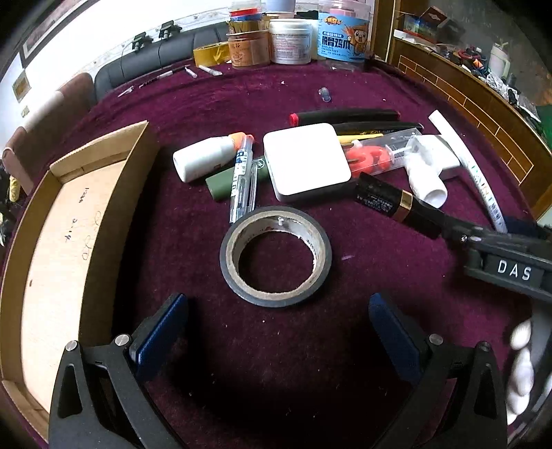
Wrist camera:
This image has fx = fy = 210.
Question: Where along the depth axis is point (143,129), counting from the camera?
Answer: 15.4 centimetres

Question: Quick one: depth of point (184,126)?
Answer: 20.7 centimetres

Question: Which sits closer to the camera, point (411,114) or point (247,265), in this frame?
Answer: point (247,265)

Question: Find the depth of point (385,176).
Answer: 15.6 centimetres

Question: the depth at point (239,285)?
Answer: 9.8 centimetres

